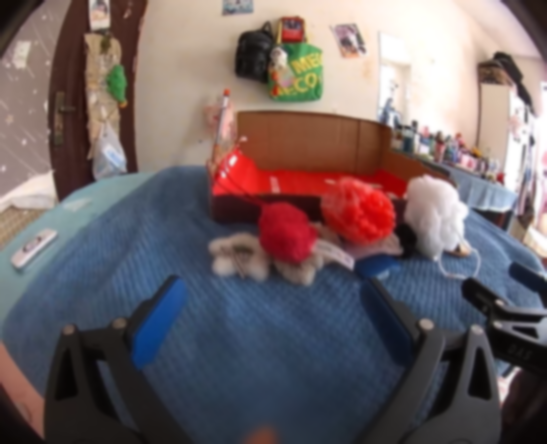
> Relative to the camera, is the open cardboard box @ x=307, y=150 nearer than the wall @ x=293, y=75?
Yes
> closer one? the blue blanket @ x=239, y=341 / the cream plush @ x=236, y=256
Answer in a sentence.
The blue blanket is nearer.
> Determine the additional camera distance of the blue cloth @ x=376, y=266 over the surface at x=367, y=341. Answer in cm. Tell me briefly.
5.5 cm farther.
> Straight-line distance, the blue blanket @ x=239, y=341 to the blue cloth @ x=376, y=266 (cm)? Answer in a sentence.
The distance is about 12.2 cm.
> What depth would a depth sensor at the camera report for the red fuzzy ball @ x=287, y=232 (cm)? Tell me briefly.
15.1 cm from the camera.
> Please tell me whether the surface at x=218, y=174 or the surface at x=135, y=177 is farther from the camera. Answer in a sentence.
The surface at x=135, y=177 is the more distant one.
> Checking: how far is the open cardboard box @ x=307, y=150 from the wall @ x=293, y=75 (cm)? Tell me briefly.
Just about 83.1 cm.
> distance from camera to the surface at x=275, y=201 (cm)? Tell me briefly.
Depth: 22.0 cm.
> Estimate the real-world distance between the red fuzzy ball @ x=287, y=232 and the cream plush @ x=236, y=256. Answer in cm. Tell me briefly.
Around 4.5 cm.
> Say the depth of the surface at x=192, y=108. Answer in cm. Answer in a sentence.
It's roughly 117.1 cm from the lens.
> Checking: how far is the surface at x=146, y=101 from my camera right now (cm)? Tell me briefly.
Around 111.6 cm.
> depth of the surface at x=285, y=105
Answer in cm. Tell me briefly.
Depth: 118.9 cm.
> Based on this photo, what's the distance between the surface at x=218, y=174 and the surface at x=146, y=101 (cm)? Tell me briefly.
Around 142.3 cm, point to point.
